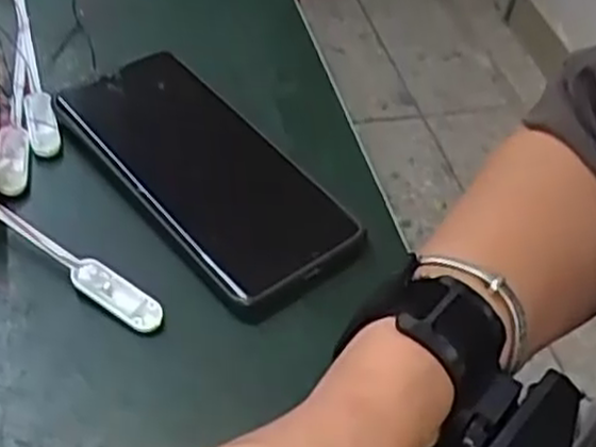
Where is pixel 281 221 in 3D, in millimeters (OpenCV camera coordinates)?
(-8, -1, 389)

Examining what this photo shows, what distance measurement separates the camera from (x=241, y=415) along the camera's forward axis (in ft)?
1.064

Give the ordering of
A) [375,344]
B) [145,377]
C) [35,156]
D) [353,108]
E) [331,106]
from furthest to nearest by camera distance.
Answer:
[353,108]
[331,106]
[35,156]
[145,377]
[375,344]

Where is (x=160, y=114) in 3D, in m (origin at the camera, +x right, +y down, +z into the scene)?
(-0.070, -0.056, 0.419)

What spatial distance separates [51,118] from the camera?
16.22 inches

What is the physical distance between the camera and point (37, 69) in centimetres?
44.2

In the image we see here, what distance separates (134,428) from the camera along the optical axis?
31.8 cm

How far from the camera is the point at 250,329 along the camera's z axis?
351 mm

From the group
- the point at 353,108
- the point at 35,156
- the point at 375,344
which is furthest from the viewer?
the point at 353,108

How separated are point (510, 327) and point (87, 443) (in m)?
0.165

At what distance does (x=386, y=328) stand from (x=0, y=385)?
0.508 feet

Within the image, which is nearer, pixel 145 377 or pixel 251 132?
pixel 145 377

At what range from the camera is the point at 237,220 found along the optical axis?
1.266 ft

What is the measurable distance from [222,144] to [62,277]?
0.110m

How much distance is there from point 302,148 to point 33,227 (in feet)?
0.443

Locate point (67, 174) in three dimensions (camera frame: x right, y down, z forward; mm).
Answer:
(-114, -25, 406)

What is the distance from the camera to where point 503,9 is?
1.951 metres

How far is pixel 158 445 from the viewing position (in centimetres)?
31.4

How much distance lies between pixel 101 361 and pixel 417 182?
118.3 cm

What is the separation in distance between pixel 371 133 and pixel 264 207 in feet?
3.699

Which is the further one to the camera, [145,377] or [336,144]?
[336,144]

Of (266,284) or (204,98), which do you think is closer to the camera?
(266,284)

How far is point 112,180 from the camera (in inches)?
15.67
